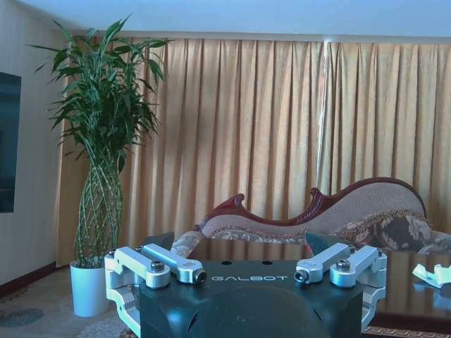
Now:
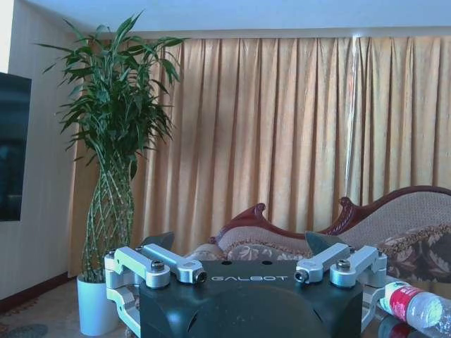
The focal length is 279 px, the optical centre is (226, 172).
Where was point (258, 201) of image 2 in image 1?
[238, 191]
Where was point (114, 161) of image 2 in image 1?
[104, 156]
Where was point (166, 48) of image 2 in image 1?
[151, 49]
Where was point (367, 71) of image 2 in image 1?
[337, 73]
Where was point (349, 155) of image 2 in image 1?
[320, 150]
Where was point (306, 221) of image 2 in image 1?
[282, 210]
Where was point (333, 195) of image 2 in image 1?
[306, 186]
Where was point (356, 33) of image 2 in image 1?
[328, 39]
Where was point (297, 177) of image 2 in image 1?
[274, 170]
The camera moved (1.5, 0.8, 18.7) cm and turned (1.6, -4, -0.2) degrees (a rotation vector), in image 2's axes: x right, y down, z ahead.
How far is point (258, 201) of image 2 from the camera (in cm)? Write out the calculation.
In image 1: (238, 191)
Lens distortion: small
Corrected for the turn = (238, 191) rotated by (-1.6, 4, 0.2) degrees = (258, 199)
Shift in y = 199 - 201 = -2 px, too small to triangulate
Depth by eye ≈ 245.8 cm
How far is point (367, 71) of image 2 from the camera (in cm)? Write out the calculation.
In image 1: (337, 73)
Lens distortion: small
Corrected for the turn = (337, 73) rotated by (-1.6, 4, 0.2) degrees = (359, 79)
Shift in x = 359 - 367 = -8 px, too small to triangulate
Depth by eye ≈ 239.1 cm
